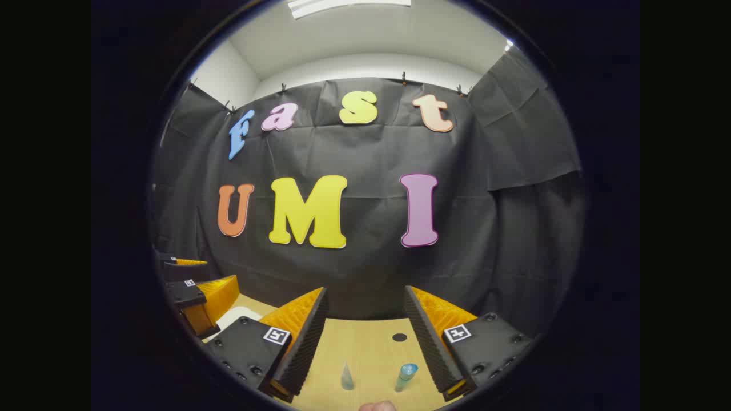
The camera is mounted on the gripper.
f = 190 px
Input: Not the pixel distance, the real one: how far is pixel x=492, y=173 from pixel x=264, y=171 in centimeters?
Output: 115.5 centimetres
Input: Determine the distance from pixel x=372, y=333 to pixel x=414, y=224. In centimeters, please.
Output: 54.8 centimetres
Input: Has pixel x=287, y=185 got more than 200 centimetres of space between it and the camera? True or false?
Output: False
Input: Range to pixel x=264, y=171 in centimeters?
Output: 81.9 centimetres
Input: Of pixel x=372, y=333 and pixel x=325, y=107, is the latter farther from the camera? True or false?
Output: True
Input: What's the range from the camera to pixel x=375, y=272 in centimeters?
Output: 75.5 centimetres
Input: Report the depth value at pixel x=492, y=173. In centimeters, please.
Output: 76.5 centimetres
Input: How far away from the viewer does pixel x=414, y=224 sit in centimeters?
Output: 74.0 centimetres
